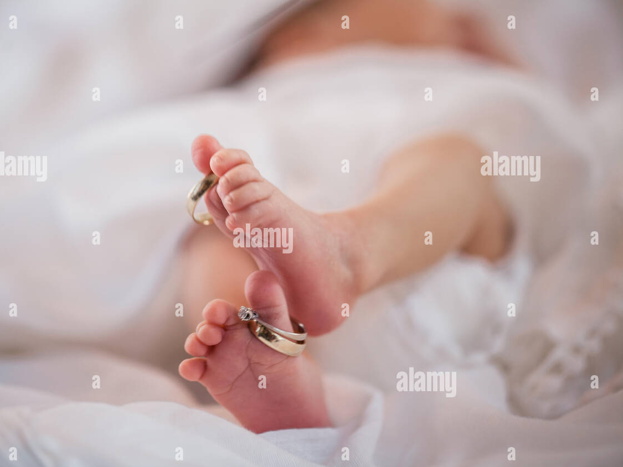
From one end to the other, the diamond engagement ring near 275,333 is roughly 2.2 cm.
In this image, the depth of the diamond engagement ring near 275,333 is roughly 22.6 cm.
